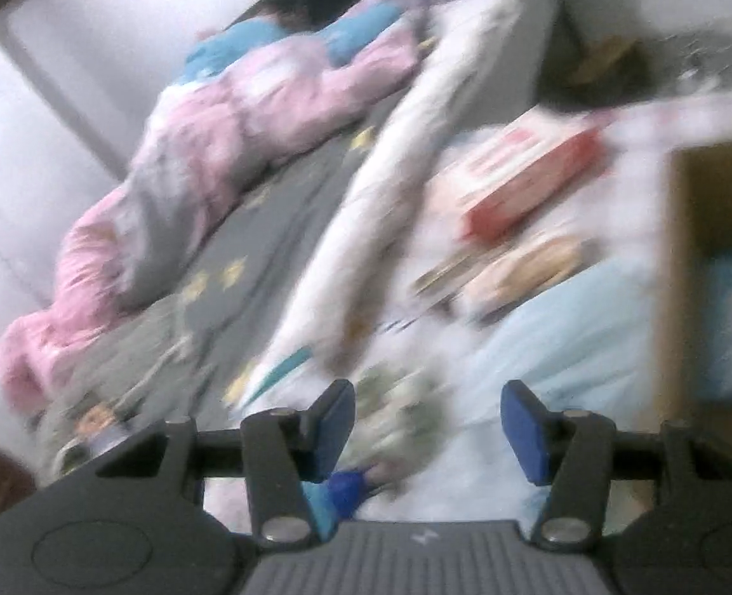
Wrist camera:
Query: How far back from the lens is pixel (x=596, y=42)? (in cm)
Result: Approximately 155.3 cm
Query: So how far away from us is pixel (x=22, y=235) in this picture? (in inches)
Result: Approximately 92.5 in
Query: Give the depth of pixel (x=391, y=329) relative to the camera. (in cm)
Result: Approximately 51.5 cm
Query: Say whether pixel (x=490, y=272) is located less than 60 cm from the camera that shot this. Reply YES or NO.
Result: YES
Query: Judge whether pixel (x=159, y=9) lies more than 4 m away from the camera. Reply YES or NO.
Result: NO
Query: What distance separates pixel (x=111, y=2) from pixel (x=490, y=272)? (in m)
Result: Approximately 3.401 m
